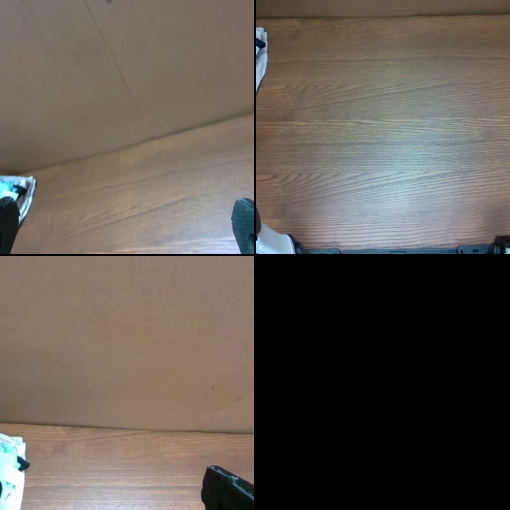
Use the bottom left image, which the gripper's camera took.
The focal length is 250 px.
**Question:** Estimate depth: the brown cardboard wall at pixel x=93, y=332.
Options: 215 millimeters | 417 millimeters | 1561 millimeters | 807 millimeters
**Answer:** 417 millimeters

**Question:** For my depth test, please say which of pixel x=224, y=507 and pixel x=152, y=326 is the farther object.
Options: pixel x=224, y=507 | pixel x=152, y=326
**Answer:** pixel x=152, y=326

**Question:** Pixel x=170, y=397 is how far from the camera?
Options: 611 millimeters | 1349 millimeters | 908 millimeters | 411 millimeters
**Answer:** 611 millimeters

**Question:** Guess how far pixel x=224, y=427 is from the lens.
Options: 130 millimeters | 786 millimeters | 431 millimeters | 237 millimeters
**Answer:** 786 millimeters

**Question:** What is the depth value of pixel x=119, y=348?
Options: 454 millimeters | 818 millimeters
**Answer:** 454 millimeters

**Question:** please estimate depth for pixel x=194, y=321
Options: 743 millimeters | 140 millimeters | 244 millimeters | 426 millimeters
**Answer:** 426 millimeters

